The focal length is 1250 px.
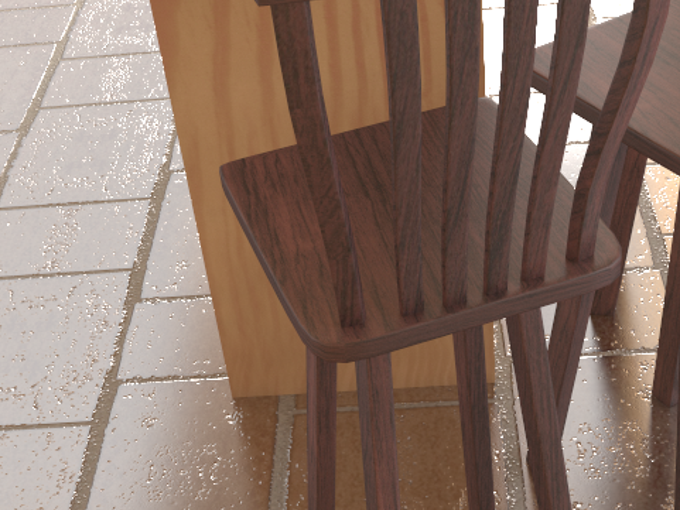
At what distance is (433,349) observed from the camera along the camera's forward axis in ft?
8.10

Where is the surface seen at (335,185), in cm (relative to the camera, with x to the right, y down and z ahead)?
(0, -7, 120)

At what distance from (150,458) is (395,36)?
1.53 meters

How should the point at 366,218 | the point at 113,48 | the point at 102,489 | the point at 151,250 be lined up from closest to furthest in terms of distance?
1. the point at 366,218
2. the point at 102,489
3. the point at 151,250
4. the point at 113,48

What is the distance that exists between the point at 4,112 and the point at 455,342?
2182 mm

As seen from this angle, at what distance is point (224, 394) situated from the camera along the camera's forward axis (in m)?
2.57

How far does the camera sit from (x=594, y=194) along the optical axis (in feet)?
4.44

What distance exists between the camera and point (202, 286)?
9.45 ft

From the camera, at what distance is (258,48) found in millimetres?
2093

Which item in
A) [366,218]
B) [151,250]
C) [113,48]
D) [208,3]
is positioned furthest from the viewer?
[113,48]

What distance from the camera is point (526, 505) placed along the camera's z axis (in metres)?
2.25

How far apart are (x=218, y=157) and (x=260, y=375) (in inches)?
20.3

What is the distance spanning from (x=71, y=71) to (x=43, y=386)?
1.45 metres

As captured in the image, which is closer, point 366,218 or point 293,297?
point 293,297

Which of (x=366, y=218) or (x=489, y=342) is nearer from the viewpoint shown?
(x=366, y=218)

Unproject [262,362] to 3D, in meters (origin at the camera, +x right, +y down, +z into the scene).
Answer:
(-0.16, 0.22, 2.50)

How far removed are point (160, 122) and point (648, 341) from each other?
1.58 metres

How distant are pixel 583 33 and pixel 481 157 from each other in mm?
458

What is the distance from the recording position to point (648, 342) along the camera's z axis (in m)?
2.57

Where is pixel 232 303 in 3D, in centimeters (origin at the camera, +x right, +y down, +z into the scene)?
(-21, 9, 242)

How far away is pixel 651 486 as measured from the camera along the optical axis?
225 cm

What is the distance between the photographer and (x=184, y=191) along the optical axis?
3.21 meters
